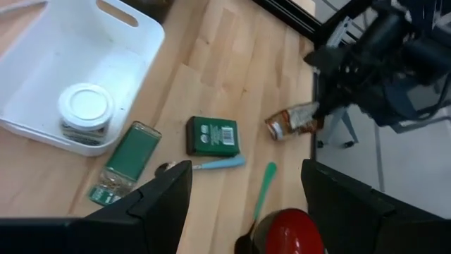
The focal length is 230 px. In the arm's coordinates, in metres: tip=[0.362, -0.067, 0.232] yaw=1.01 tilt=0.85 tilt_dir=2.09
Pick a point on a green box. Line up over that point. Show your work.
Green box: pixel (212, 132)
Where the gripper would land: (150, 201)
Gap right in the picture ≈ 0.077 m
Gap up in the picture ≈ 0.104 m
Picture right, in the arm's axes = (cos(yaw), sin(yaw)) = (cos(1.01), sin(1.01)) = (0.532, 0.847)
Picture up, in the arm's axes = (-sin(yaw), cos(yaw)) = (-0.847, 0.532)
Move = gap right × picture right + gap up × picture up = 0.077 × (0.532, 0.847) + 0.104 × (-0.847, 0.532) = (-0.047, 0.121) m
Goal = tip + move = (0.362, -0.067) + (-0.047, 0.121) = (0.315, 0.054) m
Distance to move = √((-0.047)² + 0.121²) = 0.130 m
Lined up before moving (within 0.02 m)? 0.130 ≥ 0.02, so no
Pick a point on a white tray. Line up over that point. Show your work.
White tray: pixel (79, 46)
Where the gripper would land: (150, 201)
Gap right in the picture ≈ -0.127 m
Gap up in the picture ≈ 0.211 m
Picture right, in the arm's axes = (cos(yaw), sin(yaw)) = (cos(1.01), sin(1.01)) = (0.532, 0.847)
Picture up, in the arm's axes = (-sin(yaw), cos(yaw)) = (-0.847, 0.532)
Move = gap right × picture right + gap up × picture up = -0.127 × (0.532, 0.847) + 0.211 × (-0.847, 0.532) = (-0.246, 0.005) m
Goal = tip + move = (0.362, -0.067) + (-0.246, 0.005) = (0.116, -0.062) m
Distance to move = √((-0.246)² + 0.005²) = 0.246 m
Lined up before moving (within 0.02 m)? 0.246 ≥ 0.02, so no
